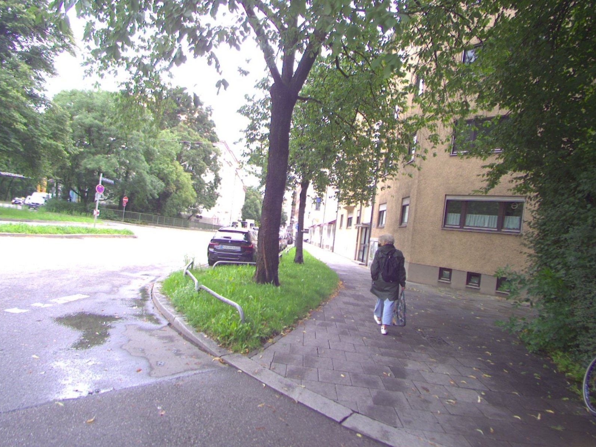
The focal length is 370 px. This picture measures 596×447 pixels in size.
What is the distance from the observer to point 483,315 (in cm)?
897

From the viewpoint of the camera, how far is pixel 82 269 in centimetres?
868

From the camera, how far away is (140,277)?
8859mm

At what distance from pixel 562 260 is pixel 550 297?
654 millimetres

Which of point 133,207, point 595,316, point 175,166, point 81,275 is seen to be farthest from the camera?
point 175,166

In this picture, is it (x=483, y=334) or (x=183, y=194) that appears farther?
(x=183, y=194)

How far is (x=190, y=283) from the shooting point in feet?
23.2

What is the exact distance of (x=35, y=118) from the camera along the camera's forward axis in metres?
23.8

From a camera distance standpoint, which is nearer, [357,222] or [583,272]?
[583,272]

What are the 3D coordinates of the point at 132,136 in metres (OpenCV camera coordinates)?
(-5.10, -2.56, 11.15)

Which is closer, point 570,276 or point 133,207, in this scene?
point 570,276

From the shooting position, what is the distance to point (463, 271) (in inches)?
543

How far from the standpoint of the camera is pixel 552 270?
6.84 metres

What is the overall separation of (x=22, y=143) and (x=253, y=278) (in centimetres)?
2604

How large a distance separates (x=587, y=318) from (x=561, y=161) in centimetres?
262

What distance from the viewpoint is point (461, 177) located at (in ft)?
46.5

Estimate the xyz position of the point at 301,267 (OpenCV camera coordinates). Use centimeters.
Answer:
(10, 155, 1352)

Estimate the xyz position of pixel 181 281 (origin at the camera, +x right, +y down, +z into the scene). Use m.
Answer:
(-2.35, 1.13, 7.28)

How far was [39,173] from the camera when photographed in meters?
25.9

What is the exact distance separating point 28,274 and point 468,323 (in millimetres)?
9104

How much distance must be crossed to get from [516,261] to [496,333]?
664 cm

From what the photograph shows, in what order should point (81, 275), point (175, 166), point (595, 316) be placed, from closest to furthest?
point (595, 316) < point (81, 275) < point (175, 166)

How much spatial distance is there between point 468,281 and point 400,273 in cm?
888
